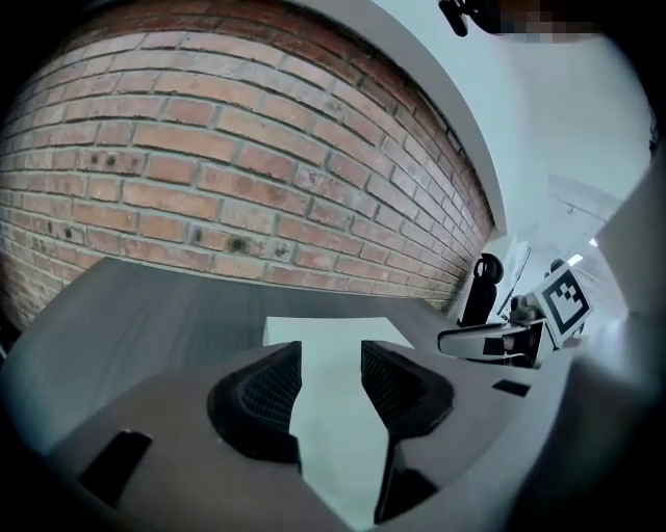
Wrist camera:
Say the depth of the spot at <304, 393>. 5.1 inches
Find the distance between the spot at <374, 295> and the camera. 22.4 inches
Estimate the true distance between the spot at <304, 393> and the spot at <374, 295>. 18.7 inches
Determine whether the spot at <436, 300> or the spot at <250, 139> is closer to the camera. The spot at <250, 139>
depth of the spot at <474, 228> 29.4 inches
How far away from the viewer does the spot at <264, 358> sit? 2.7 inches
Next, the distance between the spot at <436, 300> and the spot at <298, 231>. 36.9 inches
